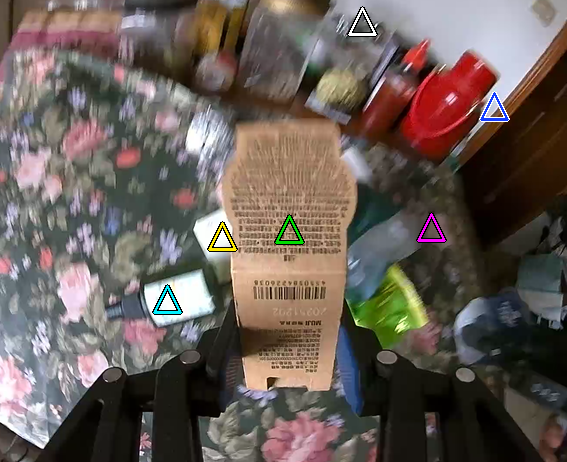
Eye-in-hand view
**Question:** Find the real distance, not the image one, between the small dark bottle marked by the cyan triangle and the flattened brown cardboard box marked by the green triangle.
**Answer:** 10.2 centimetres

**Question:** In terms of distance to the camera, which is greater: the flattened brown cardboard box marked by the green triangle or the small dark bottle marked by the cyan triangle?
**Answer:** the small dark bottle

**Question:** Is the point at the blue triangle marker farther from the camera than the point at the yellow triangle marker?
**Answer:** yes

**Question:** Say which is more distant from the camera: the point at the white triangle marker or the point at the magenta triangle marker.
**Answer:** the point at the white triangle marker

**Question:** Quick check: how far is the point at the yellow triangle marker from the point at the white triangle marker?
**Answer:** 55.6 centimetres

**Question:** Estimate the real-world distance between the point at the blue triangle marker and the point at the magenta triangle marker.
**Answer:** 66.0 centimetres

